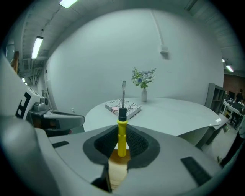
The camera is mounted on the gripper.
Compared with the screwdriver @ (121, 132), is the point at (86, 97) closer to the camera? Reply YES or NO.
NO
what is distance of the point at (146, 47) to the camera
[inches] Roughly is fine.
~20 in
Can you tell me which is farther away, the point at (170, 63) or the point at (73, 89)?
The point at (73, 89)
